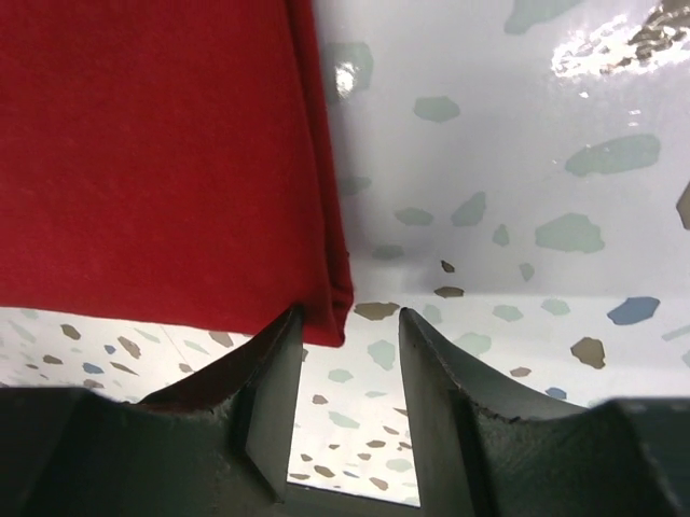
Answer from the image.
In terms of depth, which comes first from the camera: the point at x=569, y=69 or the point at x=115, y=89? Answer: The point at x=569, y=69.
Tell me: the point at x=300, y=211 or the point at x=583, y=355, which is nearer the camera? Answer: The point at x=300, y=211.
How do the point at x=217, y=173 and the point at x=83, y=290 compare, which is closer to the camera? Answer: The point at x=217, y=173.
